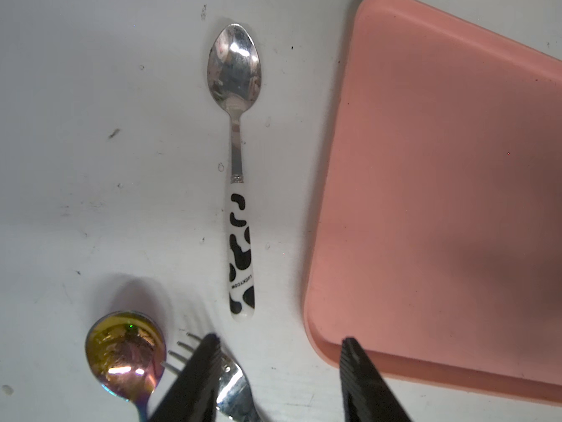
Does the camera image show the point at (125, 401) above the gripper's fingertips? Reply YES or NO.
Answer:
NO
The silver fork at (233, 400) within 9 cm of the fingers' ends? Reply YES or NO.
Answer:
NO
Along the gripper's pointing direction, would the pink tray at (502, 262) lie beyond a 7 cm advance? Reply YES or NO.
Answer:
YES
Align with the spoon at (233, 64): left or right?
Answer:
left
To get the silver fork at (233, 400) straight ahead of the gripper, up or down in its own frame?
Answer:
down
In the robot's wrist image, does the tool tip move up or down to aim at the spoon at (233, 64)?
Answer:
up
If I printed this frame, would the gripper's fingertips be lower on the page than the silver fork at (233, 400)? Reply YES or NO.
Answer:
NO
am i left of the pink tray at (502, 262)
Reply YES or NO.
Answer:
YES
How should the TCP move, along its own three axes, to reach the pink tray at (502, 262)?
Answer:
right: 17.8 cm, down: 6.6 cm and forward: 11.6 cm
